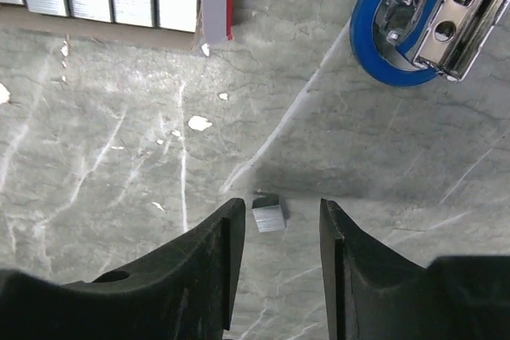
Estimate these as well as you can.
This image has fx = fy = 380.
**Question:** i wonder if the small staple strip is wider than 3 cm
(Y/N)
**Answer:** N

